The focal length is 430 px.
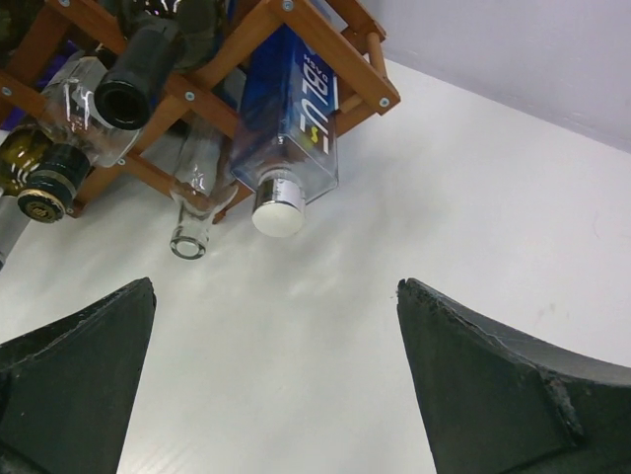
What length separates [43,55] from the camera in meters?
0.313

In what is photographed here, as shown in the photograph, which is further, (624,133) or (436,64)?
(436,64)

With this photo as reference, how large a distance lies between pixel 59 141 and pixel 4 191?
0.093 metres

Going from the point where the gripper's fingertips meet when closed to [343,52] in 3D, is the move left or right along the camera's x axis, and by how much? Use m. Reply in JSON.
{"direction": "right", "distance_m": 0.034}

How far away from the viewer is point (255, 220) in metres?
0.271

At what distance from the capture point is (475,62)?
2.121 feet

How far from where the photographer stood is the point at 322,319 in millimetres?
384

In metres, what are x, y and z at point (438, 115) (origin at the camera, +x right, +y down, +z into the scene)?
(0.171, -0.170, 0.612)

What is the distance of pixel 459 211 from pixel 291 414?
0.289 m

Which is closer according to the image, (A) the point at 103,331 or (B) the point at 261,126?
(A) the point at 103,331

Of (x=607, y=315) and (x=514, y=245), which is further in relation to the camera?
(x=514, y=245)

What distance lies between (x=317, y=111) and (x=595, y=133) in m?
0.467

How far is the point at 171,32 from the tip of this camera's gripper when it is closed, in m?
0.186

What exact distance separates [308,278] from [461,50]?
17.82 inches

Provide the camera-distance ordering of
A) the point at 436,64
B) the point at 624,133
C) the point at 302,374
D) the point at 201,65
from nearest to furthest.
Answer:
the point at 201,65
the point at 302,374
the point at 624,133
the point at 436,64

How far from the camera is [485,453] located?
0.090 m

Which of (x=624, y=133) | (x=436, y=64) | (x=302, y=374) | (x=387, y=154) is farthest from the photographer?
(x=436, y=64)

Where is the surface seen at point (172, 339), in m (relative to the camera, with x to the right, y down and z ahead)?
(-0.125, 0.089, 0.360)

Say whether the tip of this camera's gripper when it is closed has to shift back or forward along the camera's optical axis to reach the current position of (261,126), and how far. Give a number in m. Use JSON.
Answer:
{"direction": "forward", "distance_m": 0.146}

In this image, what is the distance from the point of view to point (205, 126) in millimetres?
410

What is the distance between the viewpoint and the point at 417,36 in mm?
678

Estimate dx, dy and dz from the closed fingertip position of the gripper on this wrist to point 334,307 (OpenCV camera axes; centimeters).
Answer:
(3.2, 4.7, 24.5)

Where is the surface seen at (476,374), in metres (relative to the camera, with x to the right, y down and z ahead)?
(0.034, 0.029, 0.094)

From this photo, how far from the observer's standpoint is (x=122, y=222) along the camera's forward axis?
1.453 ft

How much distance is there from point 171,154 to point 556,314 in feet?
1.310

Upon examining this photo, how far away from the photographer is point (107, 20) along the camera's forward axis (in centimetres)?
28.6

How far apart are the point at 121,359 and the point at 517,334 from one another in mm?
101
